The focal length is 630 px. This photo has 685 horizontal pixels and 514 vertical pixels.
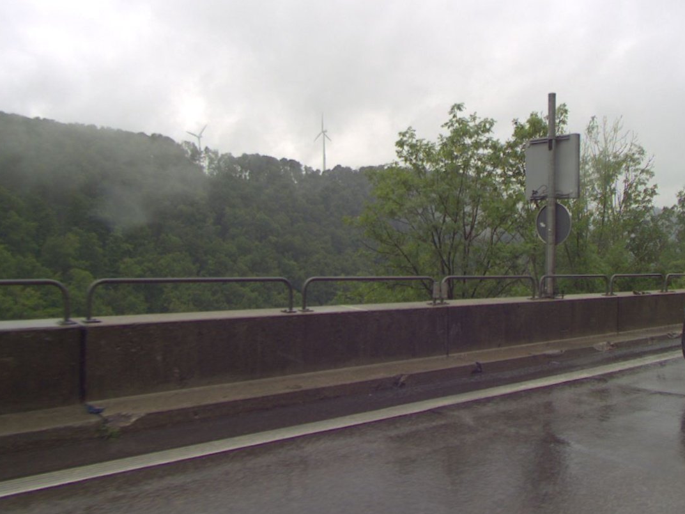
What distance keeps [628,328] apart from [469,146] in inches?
325

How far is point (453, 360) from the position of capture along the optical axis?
8637 mm

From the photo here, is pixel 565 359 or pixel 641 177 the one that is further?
pixel 641 177

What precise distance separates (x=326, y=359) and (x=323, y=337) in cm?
27

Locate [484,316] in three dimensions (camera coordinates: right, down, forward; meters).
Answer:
(2.17, 0.88, 9.58)

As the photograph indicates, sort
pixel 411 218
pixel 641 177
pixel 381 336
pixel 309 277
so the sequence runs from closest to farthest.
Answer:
1. pixel 309 277
2. pixel 381 336
3. pixel 411 218
4. pixel 641 177

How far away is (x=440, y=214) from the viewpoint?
65.0 ft

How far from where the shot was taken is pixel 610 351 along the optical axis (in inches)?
409

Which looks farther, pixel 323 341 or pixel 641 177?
pixel 641 177

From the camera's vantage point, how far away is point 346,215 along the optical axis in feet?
65.2

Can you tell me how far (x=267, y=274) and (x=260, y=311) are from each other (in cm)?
42

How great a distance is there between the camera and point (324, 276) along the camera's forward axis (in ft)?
26.1

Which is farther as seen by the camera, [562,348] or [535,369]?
[562,348]

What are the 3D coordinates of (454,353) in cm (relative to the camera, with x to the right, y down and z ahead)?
(163, 134, 913)

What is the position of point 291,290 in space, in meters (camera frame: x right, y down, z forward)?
(-0.60, 0.39, 7.64)

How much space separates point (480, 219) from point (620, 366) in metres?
12.8

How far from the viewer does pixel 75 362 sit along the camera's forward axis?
19.8 feet

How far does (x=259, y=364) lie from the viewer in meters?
7.19

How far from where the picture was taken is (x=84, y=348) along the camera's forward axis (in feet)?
19.9

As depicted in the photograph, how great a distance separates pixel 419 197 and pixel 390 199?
2.82 feet

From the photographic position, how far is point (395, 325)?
27.7 ft

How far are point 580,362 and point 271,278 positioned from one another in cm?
498

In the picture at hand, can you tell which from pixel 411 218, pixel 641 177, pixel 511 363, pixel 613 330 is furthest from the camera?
pixel 641 177
